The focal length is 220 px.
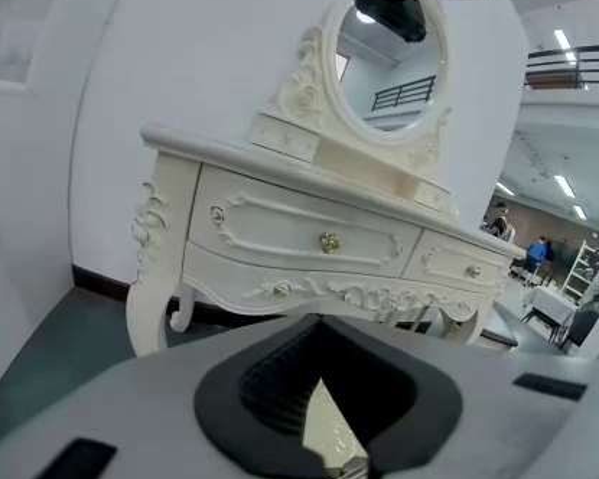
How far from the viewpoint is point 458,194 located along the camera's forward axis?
836 millimetres

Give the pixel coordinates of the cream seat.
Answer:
[331, 417]

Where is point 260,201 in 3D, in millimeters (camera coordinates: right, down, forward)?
(-50, -48, 275)

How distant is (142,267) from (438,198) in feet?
2.716

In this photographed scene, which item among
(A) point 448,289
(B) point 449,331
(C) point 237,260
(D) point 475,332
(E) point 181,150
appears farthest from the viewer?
(B) point 449,331

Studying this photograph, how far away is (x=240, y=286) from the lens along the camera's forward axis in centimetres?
32.8

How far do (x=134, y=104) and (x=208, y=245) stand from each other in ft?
1.980

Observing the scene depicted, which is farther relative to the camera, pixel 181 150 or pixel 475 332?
pixel 475 332

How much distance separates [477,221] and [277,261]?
3.848 feet

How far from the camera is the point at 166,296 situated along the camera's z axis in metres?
0.328

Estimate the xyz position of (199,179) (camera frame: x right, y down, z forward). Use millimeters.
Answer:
(-134, -77, 274)

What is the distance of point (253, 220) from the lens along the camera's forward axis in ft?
0.938

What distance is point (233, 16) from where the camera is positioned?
1.466 feet

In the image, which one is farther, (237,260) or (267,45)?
(267,45)

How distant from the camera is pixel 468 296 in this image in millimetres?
479

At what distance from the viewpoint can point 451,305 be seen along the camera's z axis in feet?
1.574

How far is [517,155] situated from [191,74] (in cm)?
519.2

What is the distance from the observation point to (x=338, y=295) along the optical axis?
15.45 inches
